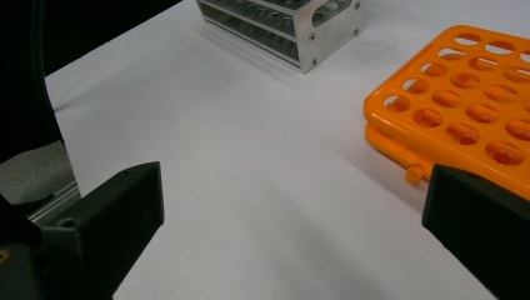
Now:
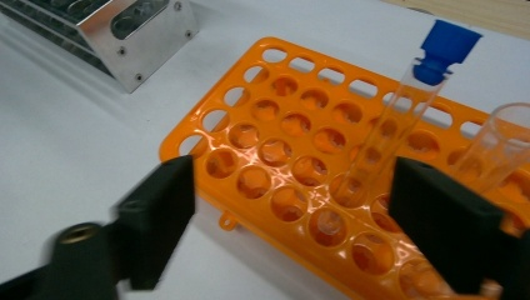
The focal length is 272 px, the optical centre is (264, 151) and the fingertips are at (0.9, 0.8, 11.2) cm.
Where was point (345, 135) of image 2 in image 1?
out of view
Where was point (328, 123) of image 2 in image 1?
out of view
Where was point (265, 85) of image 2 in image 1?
[462, 62]
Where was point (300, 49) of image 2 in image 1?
[496, 34]
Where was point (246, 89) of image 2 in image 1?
[443, 64]
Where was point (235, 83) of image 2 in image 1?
[431, 59]
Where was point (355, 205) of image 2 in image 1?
out of view
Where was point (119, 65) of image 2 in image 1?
[306, 48]
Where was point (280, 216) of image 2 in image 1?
[498, 161]
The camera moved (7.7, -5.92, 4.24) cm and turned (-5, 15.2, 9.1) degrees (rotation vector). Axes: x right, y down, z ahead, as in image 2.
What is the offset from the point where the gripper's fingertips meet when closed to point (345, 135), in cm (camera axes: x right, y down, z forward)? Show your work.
In image 1: out of view, so can't triangulate
Depth by eye ≈ 15.6 cm
Right of the camera = (x − centre x) × depth ÷ focal length = (345 − 264) × 15.6 ÷ 272 = 4.6 cm
Down from the camera = (y − centre y) × depth ÷ focal length = (135 − 151) × 15.6 ÷ 272 = -0.9 cm
Offset = (right, down, depth) − fingertips = (4.6, -0.9, 15.6) − (0.9, 0.8, 11.2) = (3.7, -1.7, 4.4) cm
Between the fingers? no
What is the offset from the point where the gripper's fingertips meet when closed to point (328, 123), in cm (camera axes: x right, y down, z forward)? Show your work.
In image 1: out of view, so can't triangulate
Depth by eye ≈ 16.1 cm
Right of the camera = (x − centre x) × depth ÷ focal length = (328 − 264) × 16.1 ÷ 272 = 3.8 cm
Down from the camera = (y − centre y) × depth ÷ focal length = (123 − 151) × 16.1 ÷ 272 = -1.7 cm
Offset = (right, down, depth) − fingertips = (3.8, -1.7, 16.1) − (0.9, 0.8, 11.2) = (2.9, -2.5, 4.9) cm
Between the fingers? no
